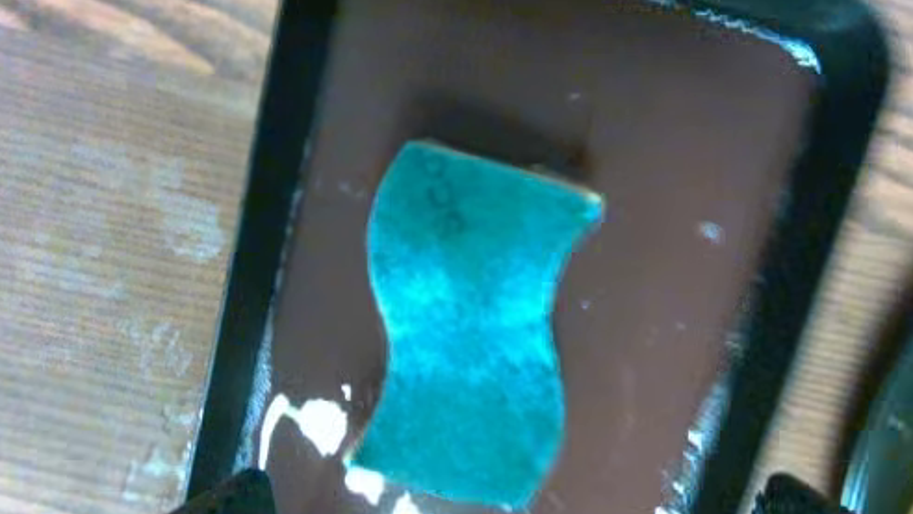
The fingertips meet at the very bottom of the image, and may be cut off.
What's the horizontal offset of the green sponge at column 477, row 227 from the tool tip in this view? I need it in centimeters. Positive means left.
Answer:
1.2
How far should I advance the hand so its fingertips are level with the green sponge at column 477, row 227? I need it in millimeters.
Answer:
113
